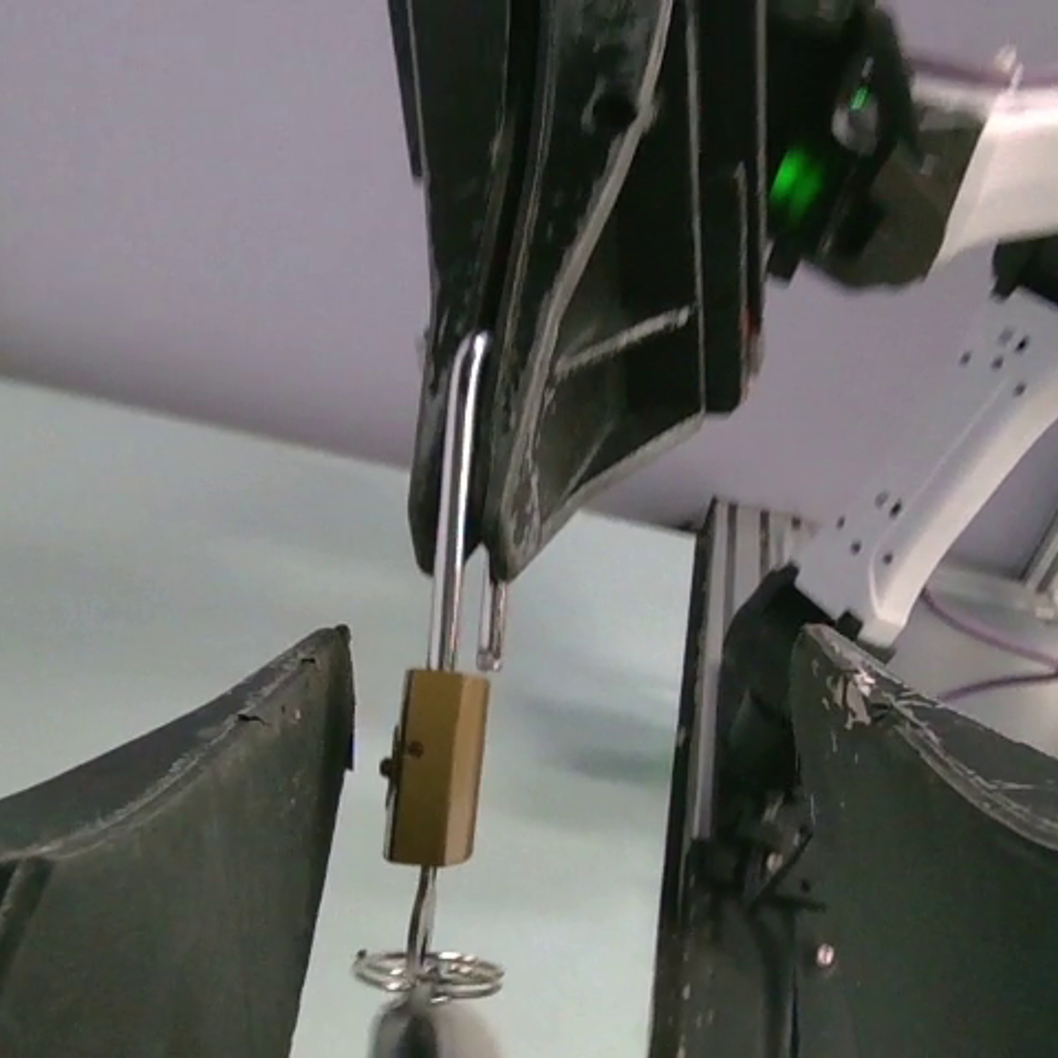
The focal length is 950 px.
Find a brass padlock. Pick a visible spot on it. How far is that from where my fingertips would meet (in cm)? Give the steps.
Where the fingertips would meet: pixel (572, 652), depth ≈ 14.9 cm
Brass padlock: pixel (435, 765), depth ≈ 12.8 cm
Ahead = object depth - fingertip depth = 12.8 - 14.9 = -2.1 cm
Right of the fingertips ≈ -1.8 cm
Down from the fingertips ≈ 1.3 cm
Straight-line distance = √(ahead² + right² + down²) = √((-2.1)² + (-1.8)² + 1.3²) = 3.1 cm
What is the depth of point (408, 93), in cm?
18.3
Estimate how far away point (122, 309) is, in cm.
84.8
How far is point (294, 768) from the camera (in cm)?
11.2
